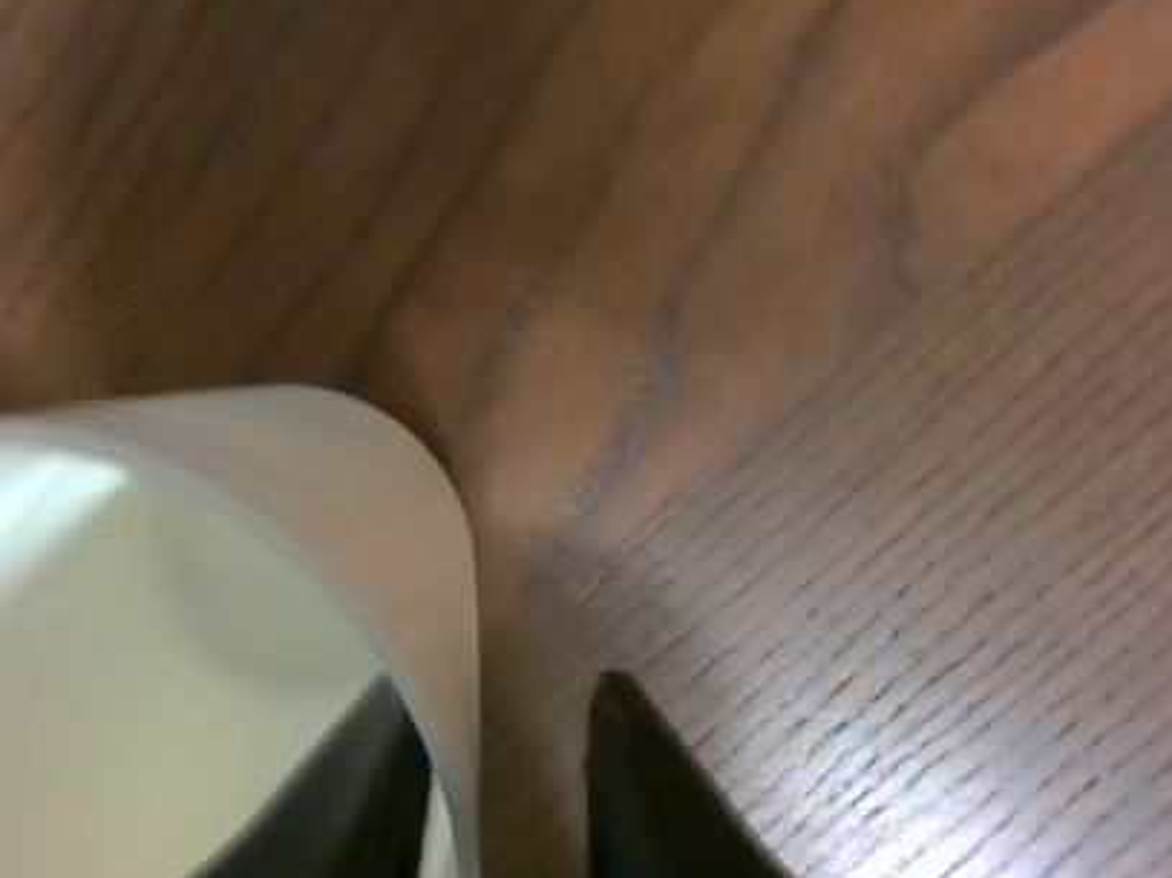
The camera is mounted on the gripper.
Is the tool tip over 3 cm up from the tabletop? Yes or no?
Yes.

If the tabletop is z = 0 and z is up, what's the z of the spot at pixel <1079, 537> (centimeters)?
It's 0.0 cm up.

